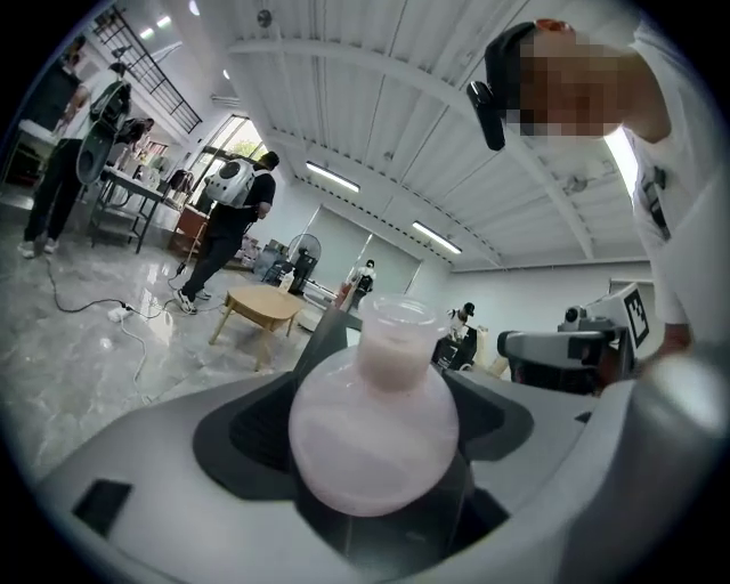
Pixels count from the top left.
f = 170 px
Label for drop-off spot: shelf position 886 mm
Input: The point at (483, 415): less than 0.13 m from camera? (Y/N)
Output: Y
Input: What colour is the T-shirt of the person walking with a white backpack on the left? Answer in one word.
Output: Black
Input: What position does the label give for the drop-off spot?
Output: 886 mm
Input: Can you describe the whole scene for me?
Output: A fisheye view shows a bright indoor room with a shiny marble-look floor, a white ribbed ceiling and strip lights. A round, narrow-necked container sits between the dark pads of a gripper in the foreground, and a person with a blurred face leans in from the right. Several other people, some wearing backpacks, stand around the room among tables, a fan and cables.
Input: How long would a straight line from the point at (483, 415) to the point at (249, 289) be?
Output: 1.64 m
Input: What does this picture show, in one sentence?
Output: It shows a gripper's close-up view of a pale round flask-like vessel, with people working around a large white room behind it.
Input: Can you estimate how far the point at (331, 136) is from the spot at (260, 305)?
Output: 2.90 m
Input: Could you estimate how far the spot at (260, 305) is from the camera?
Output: 1.14 m
